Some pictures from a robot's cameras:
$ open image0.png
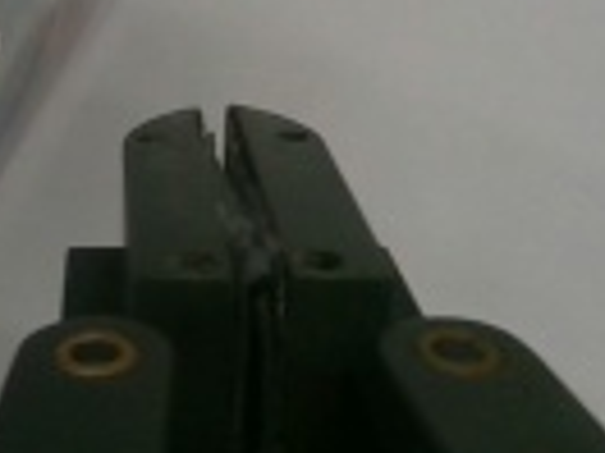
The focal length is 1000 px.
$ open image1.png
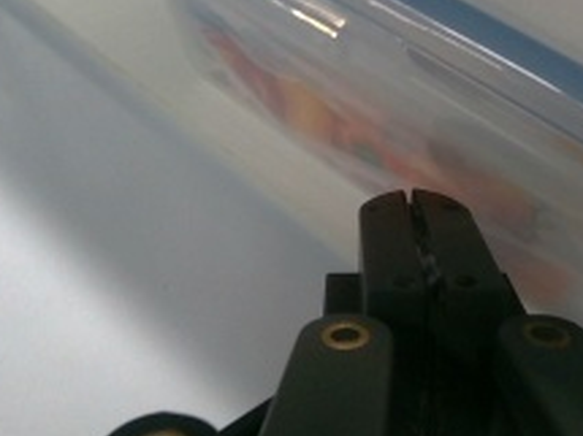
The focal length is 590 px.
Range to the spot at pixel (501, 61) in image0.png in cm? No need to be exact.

20 centimetres

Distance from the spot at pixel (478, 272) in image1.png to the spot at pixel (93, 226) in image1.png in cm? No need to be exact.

11 centimetres

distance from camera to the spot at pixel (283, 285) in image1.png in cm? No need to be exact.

15 centimetres

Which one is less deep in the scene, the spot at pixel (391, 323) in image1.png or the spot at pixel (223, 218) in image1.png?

the spot at pixel (391, 323) in image1.png

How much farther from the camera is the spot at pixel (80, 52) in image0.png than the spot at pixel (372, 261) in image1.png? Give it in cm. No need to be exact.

11 centimetres

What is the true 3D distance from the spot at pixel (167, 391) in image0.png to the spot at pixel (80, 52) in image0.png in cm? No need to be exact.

13 centimetres

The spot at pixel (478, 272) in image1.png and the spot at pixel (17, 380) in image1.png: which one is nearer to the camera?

the spot at pixel (478, 272) in image1.png

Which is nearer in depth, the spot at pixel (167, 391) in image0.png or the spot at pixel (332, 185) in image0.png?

the spot at pixel (167, 391) in image0.png

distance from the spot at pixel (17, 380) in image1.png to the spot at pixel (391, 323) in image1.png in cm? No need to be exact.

11 centimetres

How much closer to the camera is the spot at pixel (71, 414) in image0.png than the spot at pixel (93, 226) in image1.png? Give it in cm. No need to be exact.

10 centimetres

